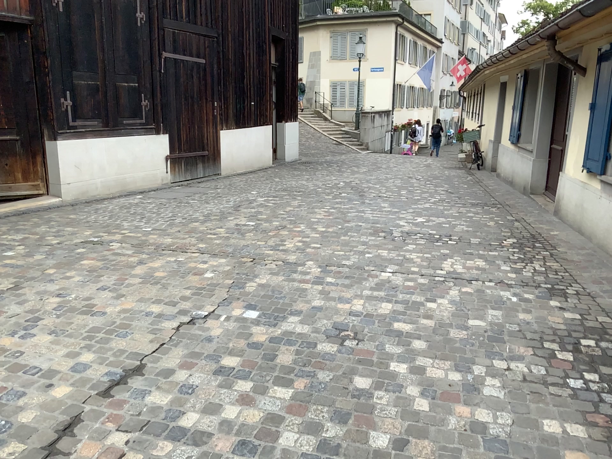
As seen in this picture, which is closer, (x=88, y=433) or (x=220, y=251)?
(x=88, y=433)

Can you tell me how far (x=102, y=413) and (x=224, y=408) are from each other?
54 centimetres

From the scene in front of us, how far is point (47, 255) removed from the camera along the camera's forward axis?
180 inches

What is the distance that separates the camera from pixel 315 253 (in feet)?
15.2

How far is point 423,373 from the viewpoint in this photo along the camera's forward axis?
2598mm

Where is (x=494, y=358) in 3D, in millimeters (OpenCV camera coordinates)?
(1041, 691, 2730)

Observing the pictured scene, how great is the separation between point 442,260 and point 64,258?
3329mm

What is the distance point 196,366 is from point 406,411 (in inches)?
43.5

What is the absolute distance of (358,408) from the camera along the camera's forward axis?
7.58 feet

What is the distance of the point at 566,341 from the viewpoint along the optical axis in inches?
115

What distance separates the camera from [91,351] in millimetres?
2818

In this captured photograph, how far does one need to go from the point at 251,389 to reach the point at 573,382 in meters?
1.59

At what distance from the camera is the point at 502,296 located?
3613 millimetres

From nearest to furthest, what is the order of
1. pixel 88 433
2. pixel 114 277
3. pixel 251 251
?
pixel 88 433 → pixel 114 277 → pixel 251 251

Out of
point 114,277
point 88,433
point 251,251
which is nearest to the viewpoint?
point 88,433

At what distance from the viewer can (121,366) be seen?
268 centimetres

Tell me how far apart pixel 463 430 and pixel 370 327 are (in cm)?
103

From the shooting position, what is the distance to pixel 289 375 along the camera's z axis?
2588 millimetres

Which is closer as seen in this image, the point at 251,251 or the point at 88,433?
the point at 88,433

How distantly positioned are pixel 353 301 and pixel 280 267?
904mm

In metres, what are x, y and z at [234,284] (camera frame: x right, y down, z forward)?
(-0.50, 0.41, 3.84)

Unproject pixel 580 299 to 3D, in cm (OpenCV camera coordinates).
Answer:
(197, 49, 358)
